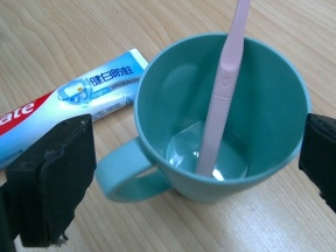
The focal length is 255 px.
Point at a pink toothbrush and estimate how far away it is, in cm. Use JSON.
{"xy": [226, 82], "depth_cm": 14.6}
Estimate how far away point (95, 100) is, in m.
0.222
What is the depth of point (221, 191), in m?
0.125
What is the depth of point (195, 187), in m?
0.123
